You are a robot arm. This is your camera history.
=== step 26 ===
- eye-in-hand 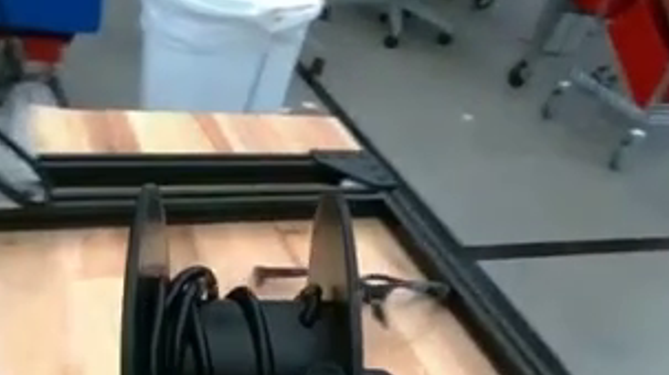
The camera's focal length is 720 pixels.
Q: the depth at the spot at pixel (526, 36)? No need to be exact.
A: roughly 14 feet
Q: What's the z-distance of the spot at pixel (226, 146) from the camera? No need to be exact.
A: roughly 2 feet
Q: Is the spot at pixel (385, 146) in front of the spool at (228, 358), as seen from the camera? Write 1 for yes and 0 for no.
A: 0
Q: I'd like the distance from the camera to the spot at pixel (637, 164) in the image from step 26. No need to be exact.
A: roughly 10 feet
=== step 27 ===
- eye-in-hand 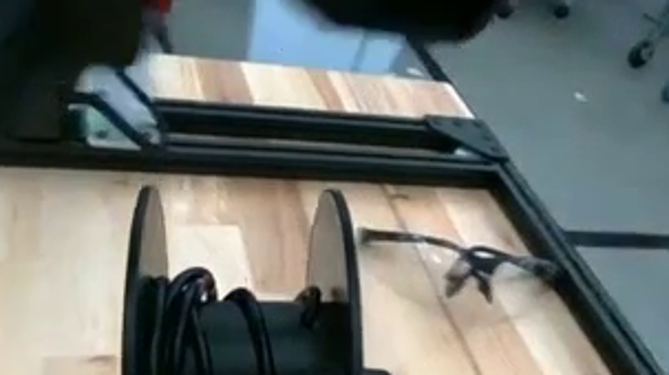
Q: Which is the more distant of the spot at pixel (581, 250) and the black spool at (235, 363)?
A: the spot at pixel (581, 250)
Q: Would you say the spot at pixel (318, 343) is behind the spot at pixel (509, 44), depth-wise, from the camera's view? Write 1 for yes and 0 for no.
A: 0
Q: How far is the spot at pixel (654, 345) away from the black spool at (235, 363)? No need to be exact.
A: roughly 6 feet
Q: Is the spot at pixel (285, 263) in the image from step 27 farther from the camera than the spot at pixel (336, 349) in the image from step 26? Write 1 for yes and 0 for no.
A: 1
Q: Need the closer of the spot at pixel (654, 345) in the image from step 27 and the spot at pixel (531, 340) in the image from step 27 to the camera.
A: the spot at pixel (531, 340) in the image from step 27
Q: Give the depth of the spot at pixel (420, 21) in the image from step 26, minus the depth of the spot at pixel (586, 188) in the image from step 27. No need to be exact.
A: 5 feet
